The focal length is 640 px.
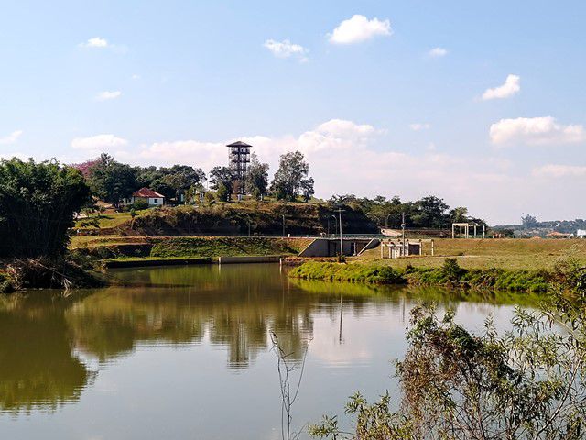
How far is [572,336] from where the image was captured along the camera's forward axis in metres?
10.8

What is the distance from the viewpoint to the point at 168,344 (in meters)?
27.0

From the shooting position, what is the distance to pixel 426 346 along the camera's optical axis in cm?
1167

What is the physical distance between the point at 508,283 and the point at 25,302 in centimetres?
3363

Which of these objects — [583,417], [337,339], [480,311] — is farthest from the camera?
[480,311]

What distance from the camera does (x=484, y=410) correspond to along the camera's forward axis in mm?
11438

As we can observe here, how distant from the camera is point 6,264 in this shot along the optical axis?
47.9m

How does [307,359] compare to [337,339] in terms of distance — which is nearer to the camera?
[307,359]

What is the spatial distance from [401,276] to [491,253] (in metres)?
21.5

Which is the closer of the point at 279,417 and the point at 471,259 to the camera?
the point at 279,417

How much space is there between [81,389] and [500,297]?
31.3m

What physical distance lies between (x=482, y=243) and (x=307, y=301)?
40.1m

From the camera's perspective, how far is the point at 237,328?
99.1 feet

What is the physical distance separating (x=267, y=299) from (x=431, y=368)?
31.3m

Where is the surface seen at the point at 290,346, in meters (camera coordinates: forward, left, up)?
(25.67, 0.09, -5.06)

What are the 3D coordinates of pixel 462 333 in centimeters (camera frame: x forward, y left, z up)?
(1145, -304, -203)

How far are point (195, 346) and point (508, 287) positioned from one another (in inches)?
1137

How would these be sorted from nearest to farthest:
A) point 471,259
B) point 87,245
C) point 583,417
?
point 583,417, point 471,259, point 87,245

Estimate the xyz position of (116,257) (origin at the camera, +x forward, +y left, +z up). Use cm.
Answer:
(7988, 2204, -464)

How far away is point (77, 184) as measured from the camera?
5347cm

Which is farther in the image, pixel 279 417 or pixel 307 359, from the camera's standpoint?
pixel 307 359

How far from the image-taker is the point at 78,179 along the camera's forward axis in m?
53.9

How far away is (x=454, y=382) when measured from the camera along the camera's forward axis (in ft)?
37.1
